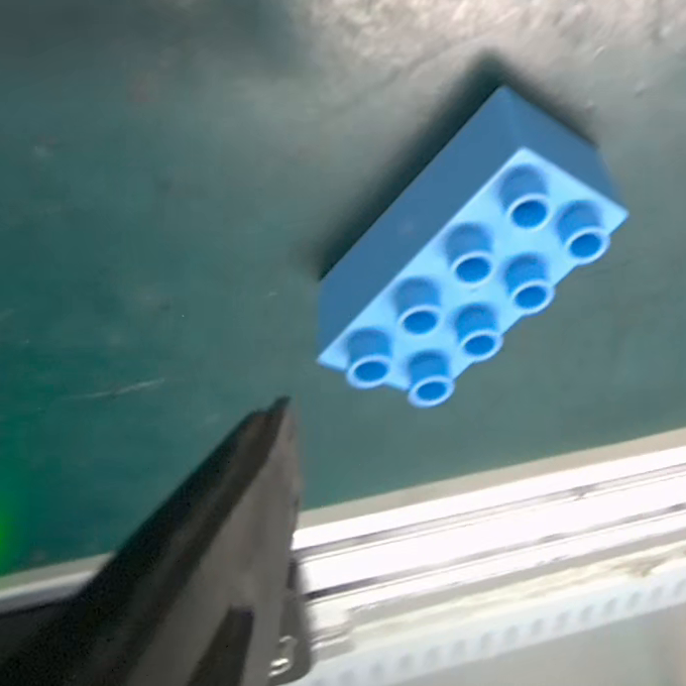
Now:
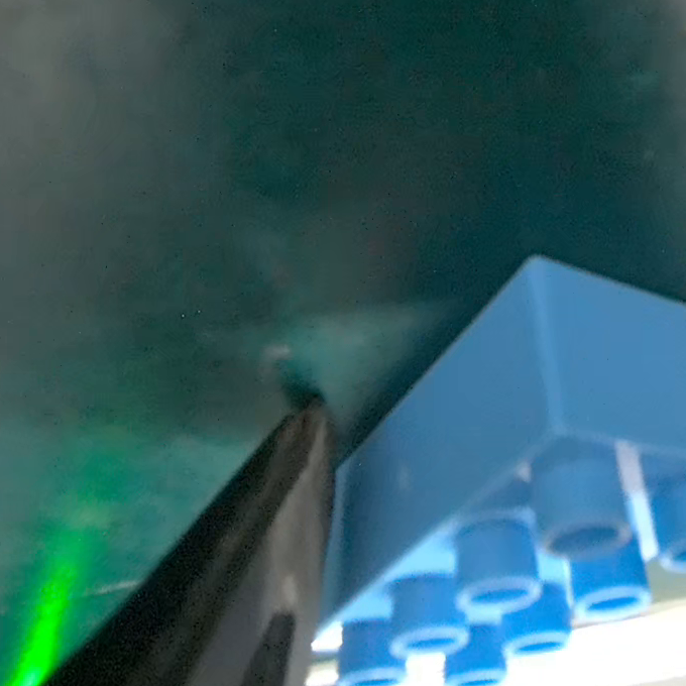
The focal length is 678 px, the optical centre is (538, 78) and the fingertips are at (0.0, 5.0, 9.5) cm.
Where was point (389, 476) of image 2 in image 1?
[397, 229]
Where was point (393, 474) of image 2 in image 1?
[400, 227]
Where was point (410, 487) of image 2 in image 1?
[412, 229]
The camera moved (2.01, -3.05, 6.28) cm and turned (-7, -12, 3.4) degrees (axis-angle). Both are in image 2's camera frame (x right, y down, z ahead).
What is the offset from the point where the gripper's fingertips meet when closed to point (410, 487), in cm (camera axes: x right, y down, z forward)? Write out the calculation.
In image 1: (412, 229)
Lens distortion: small
Corrected for the turn = (412, 229) rotated by (7, 12, -3.4) degrees = (563, 145)
Shift in y = 145 - 487 = -342 px
Pixels from centre = 145 - 78 = 67 px
Depth = (focal length * move down - pixels from centre * move ahead) / shift = (678 * (-3.05) - 67 * 6.28) / (-342) = (-2067.9 - 420.76) / (-342) = -2488.66 / (-342) = 7.3 cm
Right of the camera ~ -1.4 cm
Down from the camera ~ 4.1 cm
From the fingertips = (right, down, depth) - fingertips = (-1.4, 4.1, 7.3) - (0.0, 5.0, 9.5) = (-1.4, -0.9, -2.2) cm
Is that point where the fingertips would close? no
